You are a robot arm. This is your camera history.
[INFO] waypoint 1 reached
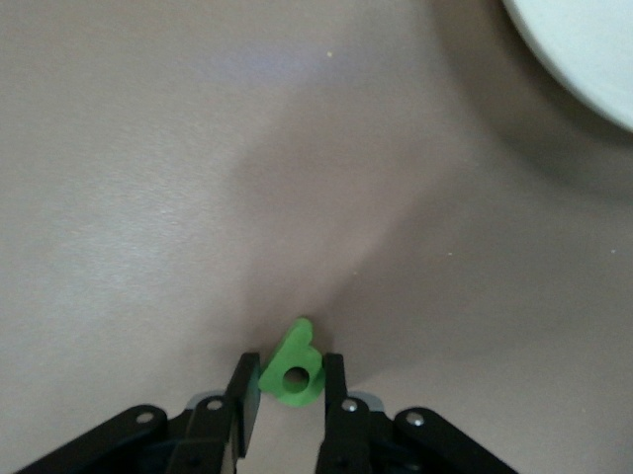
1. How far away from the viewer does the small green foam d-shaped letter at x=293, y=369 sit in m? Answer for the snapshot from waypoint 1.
0.158 m.
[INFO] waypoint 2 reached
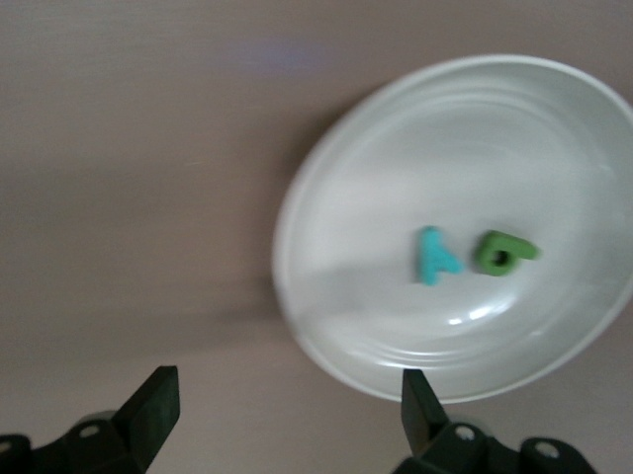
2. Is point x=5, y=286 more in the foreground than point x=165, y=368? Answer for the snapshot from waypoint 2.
No.
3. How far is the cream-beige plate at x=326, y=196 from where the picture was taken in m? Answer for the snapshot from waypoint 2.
0.202 m.
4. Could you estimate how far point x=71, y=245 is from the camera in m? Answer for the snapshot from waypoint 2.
0.213 m.
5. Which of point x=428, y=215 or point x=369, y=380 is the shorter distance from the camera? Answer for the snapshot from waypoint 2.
Point x=428, y=215.
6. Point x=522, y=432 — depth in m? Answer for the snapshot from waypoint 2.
0.292 m.
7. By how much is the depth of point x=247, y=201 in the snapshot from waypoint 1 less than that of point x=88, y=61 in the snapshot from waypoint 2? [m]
0.026 m.
